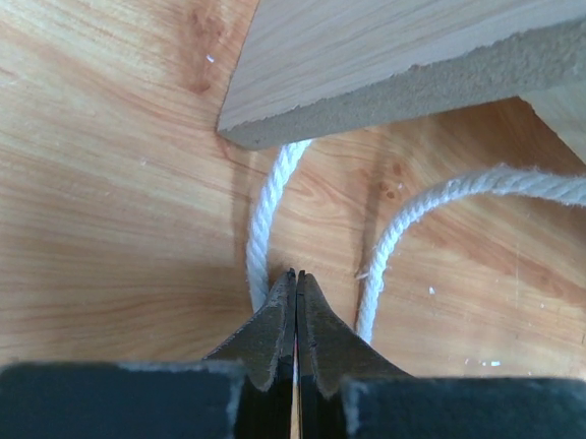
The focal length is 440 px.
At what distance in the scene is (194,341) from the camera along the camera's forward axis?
134 millimetres

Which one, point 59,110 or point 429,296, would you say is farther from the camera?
point 429,296

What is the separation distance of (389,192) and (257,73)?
8.1cm

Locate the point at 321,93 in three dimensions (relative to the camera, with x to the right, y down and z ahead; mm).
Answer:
(6, -26, 91)

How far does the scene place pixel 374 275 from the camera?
0.557ft

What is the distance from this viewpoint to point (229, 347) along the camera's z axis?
0.086m

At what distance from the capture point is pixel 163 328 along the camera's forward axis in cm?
12.9

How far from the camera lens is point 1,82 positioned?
0.106 meters

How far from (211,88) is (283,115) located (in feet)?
0.142

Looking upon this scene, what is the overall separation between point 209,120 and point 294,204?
4.1 cm

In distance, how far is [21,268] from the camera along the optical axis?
4.30 inches

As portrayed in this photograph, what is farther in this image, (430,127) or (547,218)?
(547,218)

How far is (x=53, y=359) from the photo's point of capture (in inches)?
4.45

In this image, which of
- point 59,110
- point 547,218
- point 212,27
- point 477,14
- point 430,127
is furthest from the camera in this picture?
point 547,218

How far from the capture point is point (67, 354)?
115mm

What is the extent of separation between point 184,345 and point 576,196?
114 millimetres

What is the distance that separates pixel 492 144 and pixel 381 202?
3.35 inches

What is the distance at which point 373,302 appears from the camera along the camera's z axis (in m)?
0.170

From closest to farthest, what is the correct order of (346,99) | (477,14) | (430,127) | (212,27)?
1. (477,14)
2. (346,99)
3. (212,27)
4. (430,127)

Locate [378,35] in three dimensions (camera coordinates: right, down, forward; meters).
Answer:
(0.016, -0.034, 0.082)

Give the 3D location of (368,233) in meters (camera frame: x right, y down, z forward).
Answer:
(0.030, 0.006, 0.175)

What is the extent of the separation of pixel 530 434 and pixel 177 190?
0.378 ft
